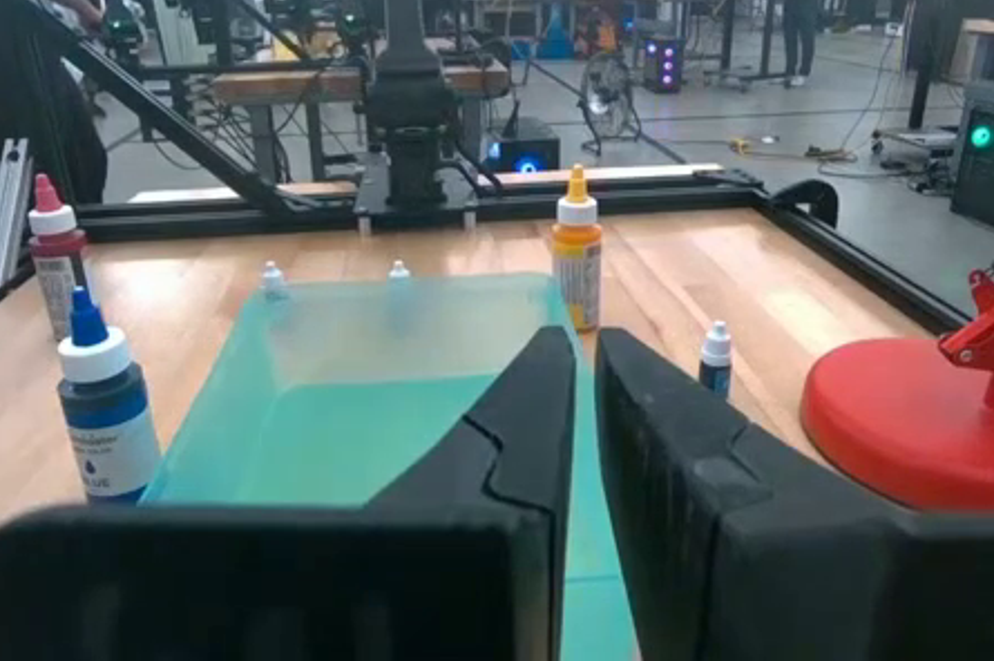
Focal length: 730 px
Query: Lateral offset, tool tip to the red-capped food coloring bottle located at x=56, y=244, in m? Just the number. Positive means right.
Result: -0.246
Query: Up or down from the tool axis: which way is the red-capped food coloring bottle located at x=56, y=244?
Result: down
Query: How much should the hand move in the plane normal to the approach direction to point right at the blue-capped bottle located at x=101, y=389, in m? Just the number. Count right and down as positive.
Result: [-0.169, 0.088]
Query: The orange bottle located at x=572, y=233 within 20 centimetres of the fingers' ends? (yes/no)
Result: no
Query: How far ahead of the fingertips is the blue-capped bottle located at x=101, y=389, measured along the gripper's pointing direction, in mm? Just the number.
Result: 146
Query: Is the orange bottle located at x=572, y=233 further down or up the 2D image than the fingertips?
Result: up
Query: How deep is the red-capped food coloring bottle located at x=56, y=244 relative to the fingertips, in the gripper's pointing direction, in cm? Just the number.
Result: 25.4
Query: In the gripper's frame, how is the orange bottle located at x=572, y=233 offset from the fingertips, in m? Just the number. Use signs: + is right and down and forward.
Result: [0.031, 0.103, 0.383]
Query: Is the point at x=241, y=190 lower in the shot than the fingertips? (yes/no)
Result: no
